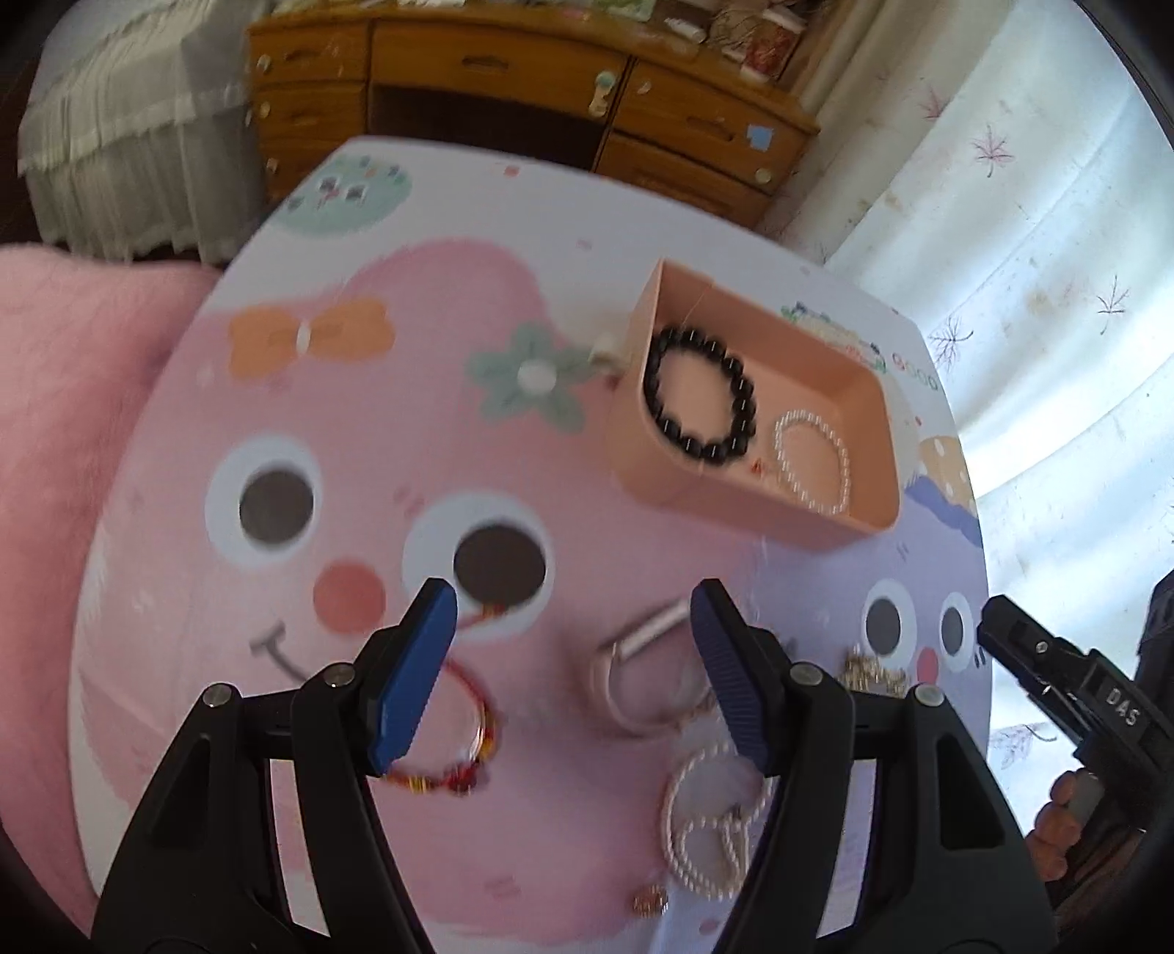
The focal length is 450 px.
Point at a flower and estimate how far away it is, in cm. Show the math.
Location: (523, 379)
Edges: (466, 364), (579, 383)
Apparent span = √((579 − 466)² + (383 − 364)²) = 115 px
True span ≈ 6.4 cm
Distance from the camera = focal length × true span ÷ apparent span = 450 × 6.4 ÷ 115 = 25.0 cm
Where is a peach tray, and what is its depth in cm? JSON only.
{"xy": [792, 369], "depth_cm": 28.9}
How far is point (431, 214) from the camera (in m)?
0.288
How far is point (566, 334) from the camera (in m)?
0.266
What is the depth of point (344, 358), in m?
0.223
